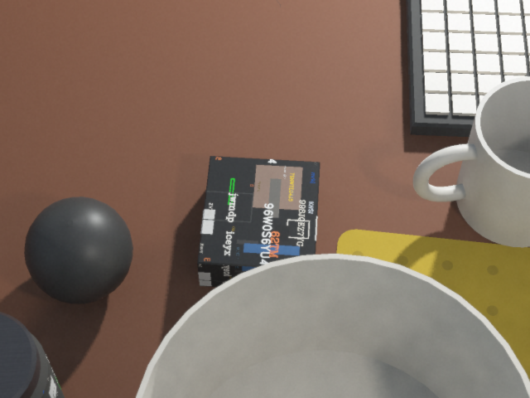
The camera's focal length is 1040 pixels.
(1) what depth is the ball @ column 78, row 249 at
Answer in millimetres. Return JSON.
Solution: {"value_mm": 615}
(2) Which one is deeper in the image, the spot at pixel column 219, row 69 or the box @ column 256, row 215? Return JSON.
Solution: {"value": "spot at pixel column 219, row 69"}
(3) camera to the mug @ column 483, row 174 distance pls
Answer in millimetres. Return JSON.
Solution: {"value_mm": 646}
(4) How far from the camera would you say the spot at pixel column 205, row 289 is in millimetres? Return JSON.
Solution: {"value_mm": 671}
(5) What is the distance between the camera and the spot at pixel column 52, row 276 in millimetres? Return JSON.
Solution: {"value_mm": 620}
